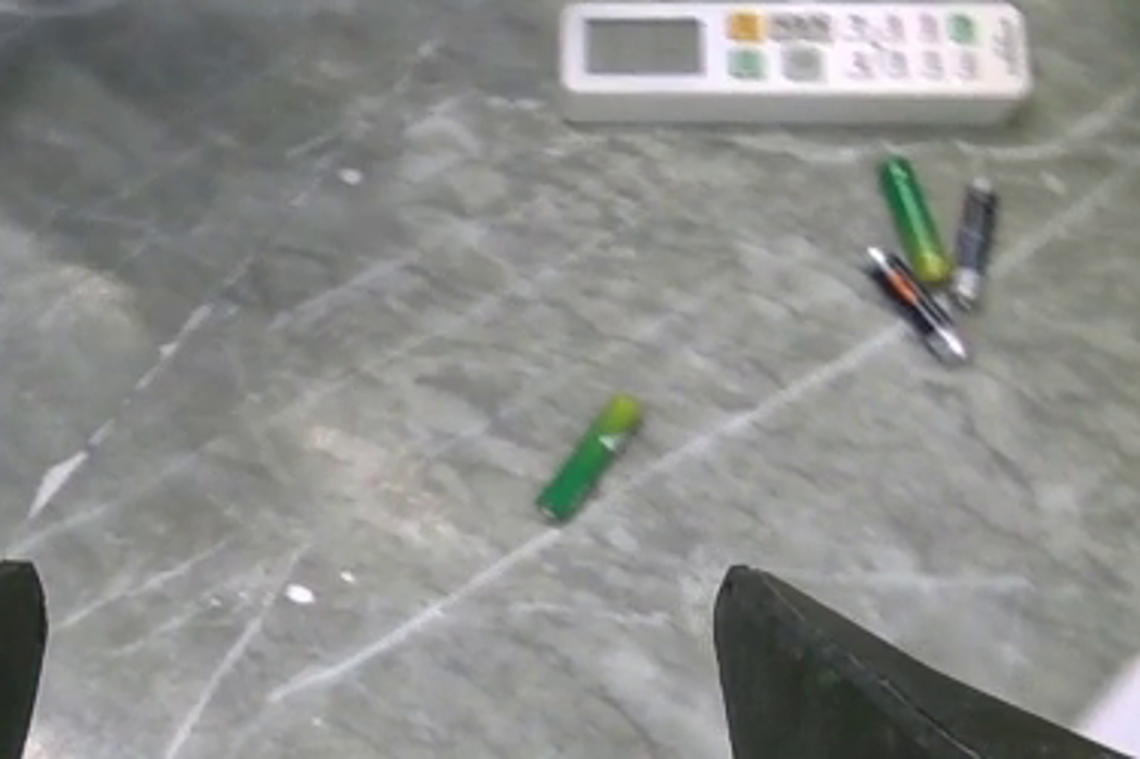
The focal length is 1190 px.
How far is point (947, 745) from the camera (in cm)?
8.7
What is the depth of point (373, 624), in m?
0.36
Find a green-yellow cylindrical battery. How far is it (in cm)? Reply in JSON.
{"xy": [908, 201], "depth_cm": 37.8}
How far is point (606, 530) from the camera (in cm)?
36.1
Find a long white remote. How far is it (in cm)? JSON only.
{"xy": [854, 65], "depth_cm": 38.1}
